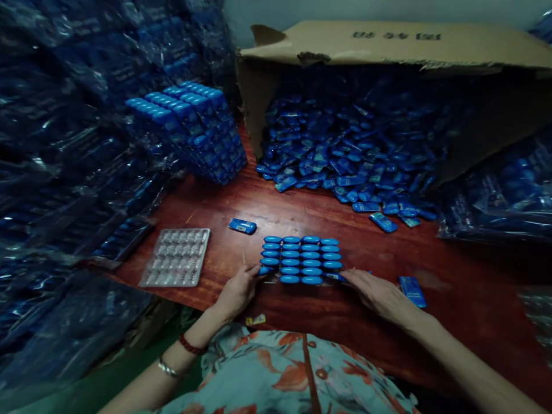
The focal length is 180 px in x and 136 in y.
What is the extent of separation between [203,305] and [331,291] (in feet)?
0.89

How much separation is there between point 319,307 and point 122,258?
471 mm

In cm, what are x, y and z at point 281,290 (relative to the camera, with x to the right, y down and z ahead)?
(1.1, 23.6, 39.0)

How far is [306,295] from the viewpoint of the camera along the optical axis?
0.38m

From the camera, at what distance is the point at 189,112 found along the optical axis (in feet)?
1.09

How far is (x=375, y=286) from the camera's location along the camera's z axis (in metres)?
0.29

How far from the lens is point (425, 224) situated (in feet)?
1.55

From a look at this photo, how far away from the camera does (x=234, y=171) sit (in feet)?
1.86

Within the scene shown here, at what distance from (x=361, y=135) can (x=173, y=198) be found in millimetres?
577

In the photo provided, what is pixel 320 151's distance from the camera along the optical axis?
510mm

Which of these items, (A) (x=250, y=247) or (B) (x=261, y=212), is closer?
(A) (x=250, y=247)

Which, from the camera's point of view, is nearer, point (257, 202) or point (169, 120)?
point (169, 120)

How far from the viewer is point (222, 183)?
21.40 inches

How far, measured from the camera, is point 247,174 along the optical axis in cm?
59.8

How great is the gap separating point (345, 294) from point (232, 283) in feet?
0.77

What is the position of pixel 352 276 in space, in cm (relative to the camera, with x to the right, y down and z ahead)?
(13.2, 15.9, 31.2)

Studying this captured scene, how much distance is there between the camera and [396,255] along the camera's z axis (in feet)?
1.38

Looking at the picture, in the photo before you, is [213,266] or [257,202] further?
[257,202]

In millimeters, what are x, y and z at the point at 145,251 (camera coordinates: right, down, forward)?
(-322, 145, 449)

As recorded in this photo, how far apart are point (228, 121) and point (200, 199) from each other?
0.945ft

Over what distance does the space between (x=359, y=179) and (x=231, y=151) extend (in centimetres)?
36.9
